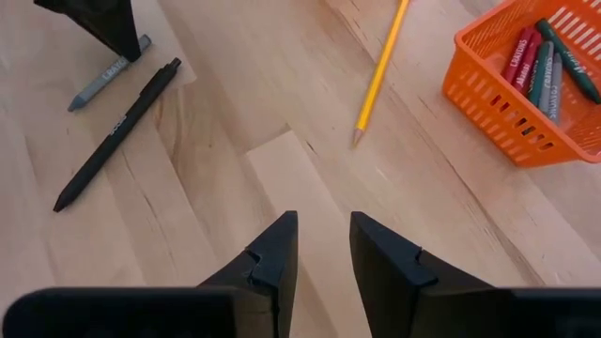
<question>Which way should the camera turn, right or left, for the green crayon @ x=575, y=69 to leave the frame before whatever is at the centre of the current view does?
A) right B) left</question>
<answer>B</answer>
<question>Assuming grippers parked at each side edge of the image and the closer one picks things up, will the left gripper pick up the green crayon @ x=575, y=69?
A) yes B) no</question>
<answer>B</answer>
